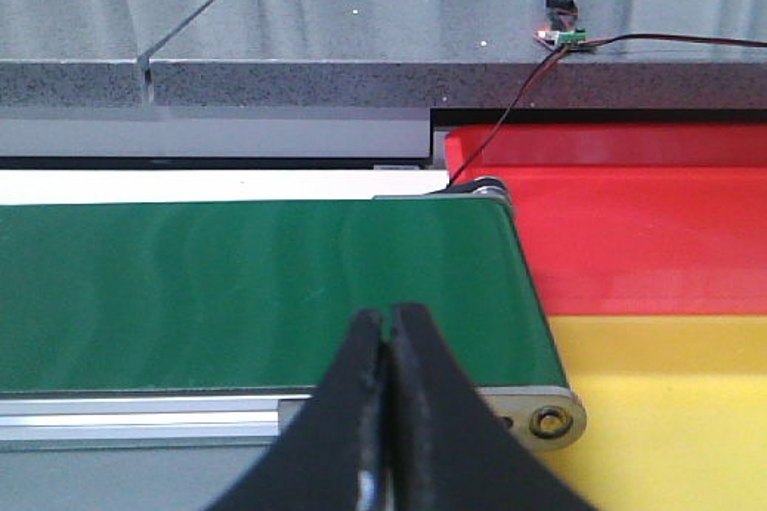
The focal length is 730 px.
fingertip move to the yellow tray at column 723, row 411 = right: 15.6 centimeters / down: 16.1 centimeters / forward: 18.8 centimeters
